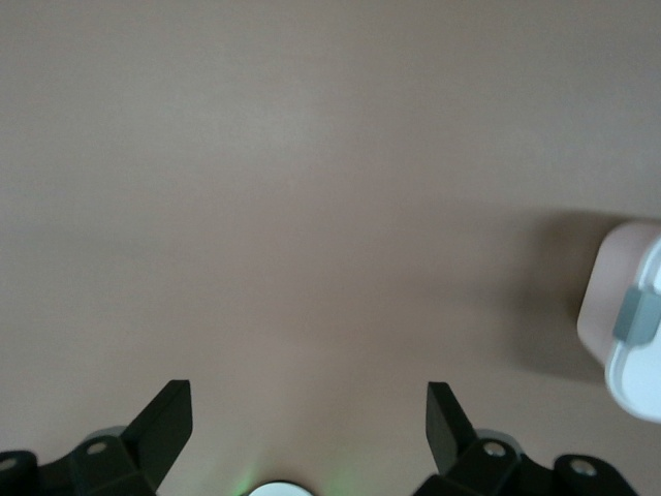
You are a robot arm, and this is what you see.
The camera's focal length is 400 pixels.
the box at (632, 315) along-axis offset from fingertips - 26 centimetres.
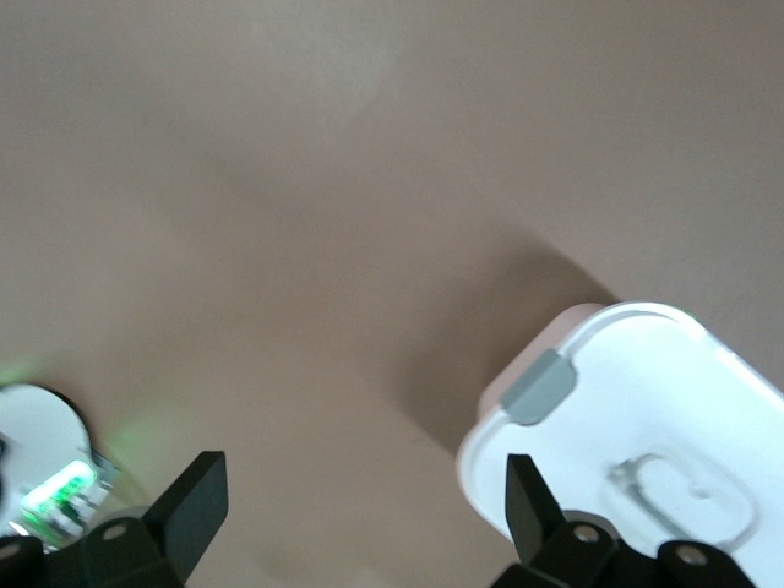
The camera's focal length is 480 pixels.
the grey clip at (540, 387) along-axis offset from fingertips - 21 centimetres.
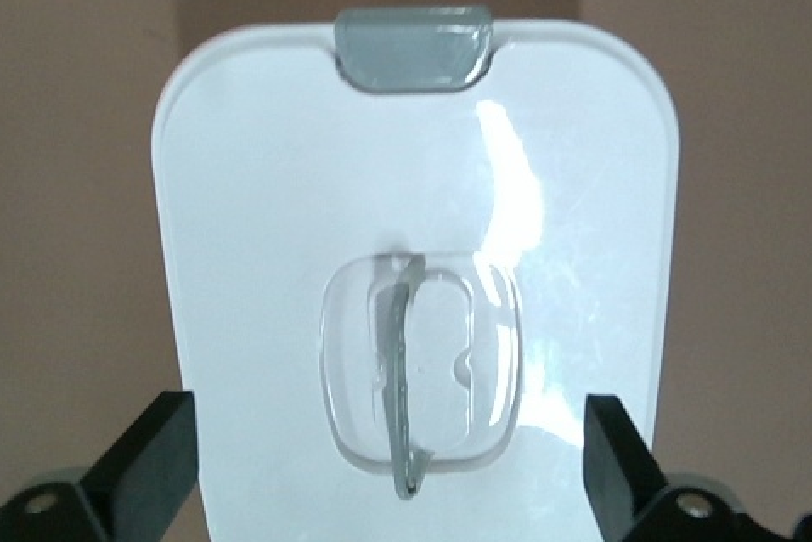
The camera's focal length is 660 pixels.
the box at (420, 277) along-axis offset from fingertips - 14 centimetres.
